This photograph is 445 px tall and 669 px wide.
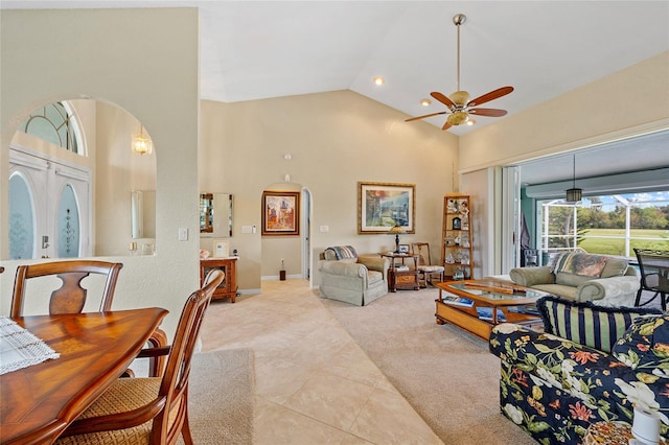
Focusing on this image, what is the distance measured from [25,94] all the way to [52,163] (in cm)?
113

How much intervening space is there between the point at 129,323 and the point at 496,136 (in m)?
5.98

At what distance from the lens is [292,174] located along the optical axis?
5594mm

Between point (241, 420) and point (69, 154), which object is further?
point (69, 154)

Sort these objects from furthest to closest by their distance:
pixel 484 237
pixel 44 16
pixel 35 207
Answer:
1. pixel 484 237
2. pixel 35 207
3. pixel 44 16

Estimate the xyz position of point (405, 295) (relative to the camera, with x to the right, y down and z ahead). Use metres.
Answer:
(1.22, 1.26, 5.27)

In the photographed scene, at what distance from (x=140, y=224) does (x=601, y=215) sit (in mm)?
10466

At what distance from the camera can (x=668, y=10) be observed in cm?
278

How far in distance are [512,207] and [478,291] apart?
282 cm

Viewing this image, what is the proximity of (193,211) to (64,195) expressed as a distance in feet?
7.53

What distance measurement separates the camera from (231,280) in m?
4.86

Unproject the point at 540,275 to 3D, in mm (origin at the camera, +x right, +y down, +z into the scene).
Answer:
(2943, 752, 4328)

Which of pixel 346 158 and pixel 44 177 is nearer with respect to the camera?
pixel 44 177

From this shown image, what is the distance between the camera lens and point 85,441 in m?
1.04

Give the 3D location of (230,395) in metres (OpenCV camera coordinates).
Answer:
(-0.77, 1.27, 2.24)

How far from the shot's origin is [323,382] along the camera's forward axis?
7.91ft

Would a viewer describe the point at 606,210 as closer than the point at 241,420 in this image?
No

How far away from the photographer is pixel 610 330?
4.99 ft

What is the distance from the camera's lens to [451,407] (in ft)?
6.84

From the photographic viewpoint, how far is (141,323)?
1496mm

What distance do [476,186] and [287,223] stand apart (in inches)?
159

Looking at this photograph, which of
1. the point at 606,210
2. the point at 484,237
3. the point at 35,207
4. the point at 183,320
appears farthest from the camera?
the point at 606,210

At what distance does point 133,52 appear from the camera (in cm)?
286
